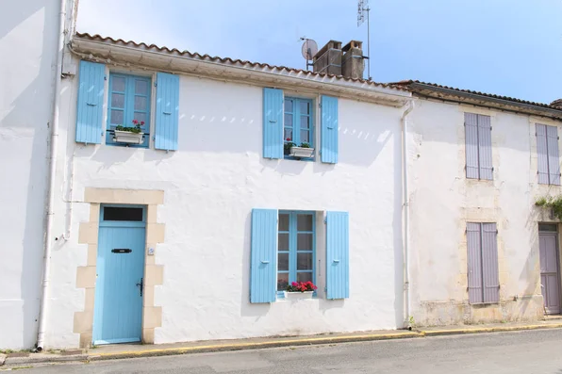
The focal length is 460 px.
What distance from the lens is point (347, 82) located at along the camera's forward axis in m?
8.76

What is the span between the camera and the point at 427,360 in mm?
7032

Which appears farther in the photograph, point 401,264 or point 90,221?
point 401,264

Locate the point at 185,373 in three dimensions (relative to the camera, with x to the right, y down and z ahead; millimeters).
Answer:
(-1252, 2444, 5958)

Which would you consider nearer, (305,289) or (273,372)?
(273,372)

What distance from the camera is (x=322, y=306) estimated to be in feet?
27.5

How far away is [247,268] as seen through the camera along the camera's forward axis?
7901 mm

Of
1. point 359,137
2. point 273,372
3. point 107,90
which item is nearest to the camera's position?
point 273,372

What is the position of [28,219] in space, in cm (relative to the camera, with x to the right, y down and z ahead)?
(-370, 47, 667)

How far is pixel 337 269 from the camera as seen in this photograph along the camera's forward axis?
8530 mm

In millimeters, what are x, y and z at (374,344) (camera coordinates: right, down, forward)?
(1657, 2780, 8036)

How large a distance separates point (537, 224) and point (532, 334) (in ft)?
9.70

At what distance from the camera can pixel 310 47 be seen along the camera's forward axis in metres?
11.4

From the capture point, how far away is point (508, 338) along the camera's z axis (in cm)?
890

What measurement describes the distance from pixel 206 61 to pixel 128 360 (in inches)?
188

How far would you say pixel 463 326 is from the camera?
9.57 m

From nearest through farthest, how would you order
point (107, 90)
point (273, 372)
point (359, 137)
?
point (273, 372) → point (107, 90) → point (359, 137)

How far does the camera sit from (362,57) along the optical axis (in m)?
10.2

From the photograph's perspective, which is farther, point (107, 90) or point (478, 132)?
point (478, 132)

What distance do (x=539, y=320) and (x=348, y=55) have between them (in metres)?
7.57

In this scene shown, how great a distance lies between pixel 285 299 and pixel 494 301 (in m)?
5.10

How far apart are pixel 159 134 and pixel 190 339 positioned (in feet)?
11.1

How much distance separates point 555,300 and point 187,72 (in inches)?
405
